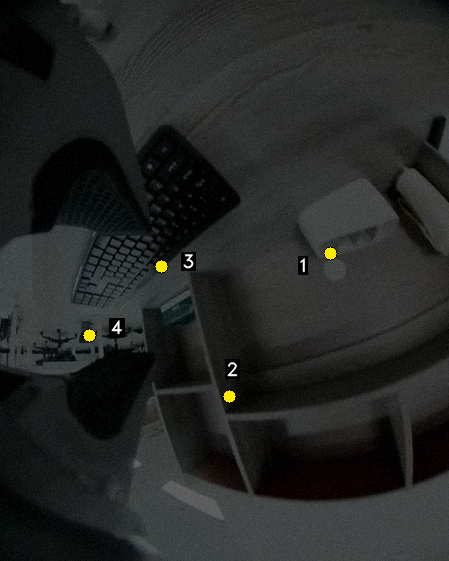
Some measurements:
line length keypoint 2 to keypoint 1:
385 mm
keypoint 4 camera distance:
2134 mm
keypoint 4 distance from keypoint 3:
2923 mm
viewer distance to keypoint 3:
352 mm
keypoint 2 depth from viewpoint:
291 mm
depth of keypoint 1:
323 mm
